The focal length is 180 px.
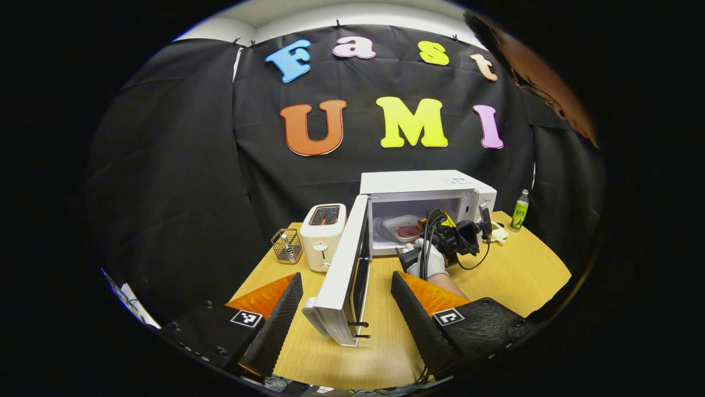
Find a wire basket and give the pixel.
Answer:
(285, 249)

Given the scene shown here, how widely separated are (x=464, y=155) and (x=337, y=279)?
0.903 meters

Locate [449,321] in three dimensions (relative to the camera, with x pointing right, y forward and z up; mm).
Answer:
(50, 59, -68)

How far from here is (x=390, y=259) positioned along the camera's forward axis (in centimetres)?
52.1

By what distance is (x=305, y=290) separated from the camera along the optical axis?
0.409 metres

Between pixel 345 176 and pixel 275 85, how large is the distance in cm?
66.0

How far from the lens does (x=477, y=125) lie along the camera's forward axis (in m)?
0.678

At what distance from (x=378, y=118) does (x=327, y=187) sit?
17.37 inches

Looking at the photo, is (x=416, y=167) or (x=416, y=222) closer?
(x=416, y=222)

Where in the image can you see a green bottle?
(518,209)

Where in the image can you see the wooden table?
(512, 275)

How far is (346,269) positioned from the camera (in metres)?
0.187

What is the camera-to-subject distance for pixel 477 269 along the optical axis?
15.60 inches

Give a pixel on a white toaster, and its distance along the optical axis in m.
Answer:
(324,234), 0.431 m

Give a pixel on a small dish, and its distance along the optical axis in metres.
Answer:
(498, 231), 0.525 metres

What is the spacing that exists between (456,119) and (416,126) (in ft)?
0.810

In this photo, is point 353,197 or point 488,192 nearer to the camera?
point 488,192

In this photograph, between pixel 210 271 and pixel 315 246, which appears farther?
pixel 210 271

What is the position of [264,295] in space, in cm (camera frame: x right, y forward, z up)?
(-6.2, 9.9, -7.6)

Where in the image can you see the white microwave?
(424,182)

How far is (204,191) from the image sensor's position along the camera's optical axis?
57.1 centimetres

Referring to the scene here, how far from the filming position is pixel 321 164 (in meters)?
0.784

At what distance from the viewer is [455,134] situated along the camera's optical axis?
725 millimetres
